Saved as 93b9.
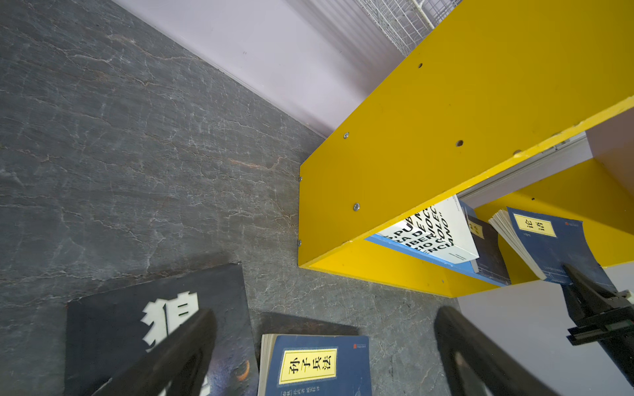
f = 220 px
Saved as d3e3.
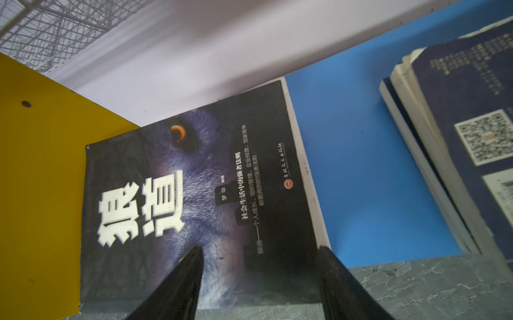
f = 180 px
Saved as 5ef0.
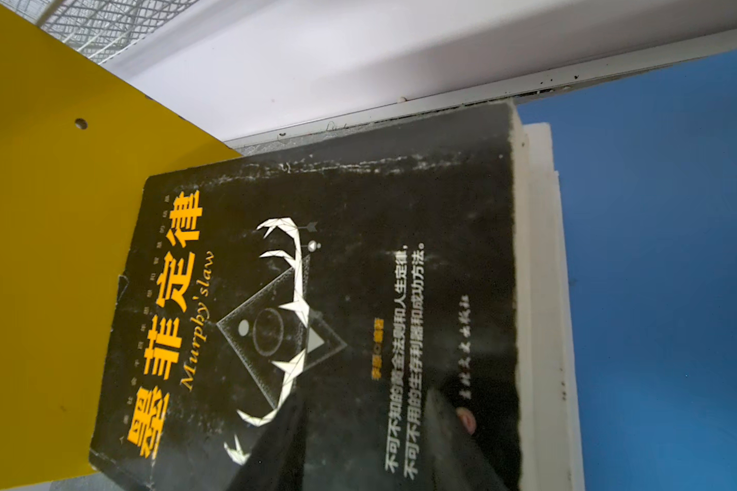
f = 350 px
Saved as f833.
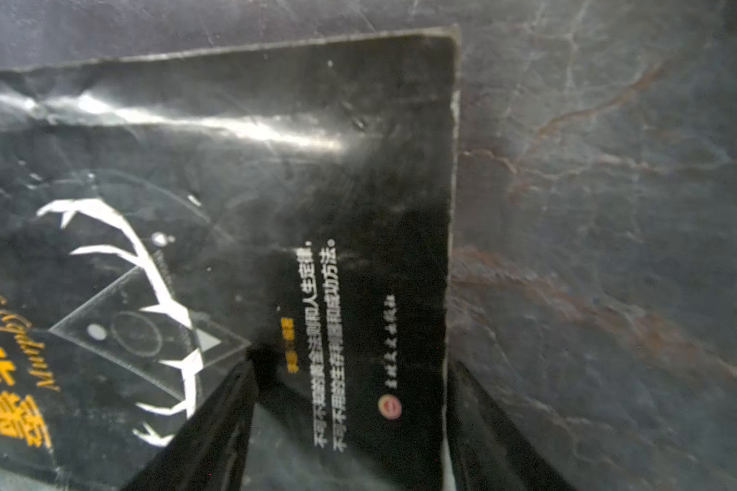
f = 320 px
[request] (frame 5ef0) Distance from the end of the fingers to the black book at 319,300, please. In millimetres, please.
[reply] 44 millimeters.
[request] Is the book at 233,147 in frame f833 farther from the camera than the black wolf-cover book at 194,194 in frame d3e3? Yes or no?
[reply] No.
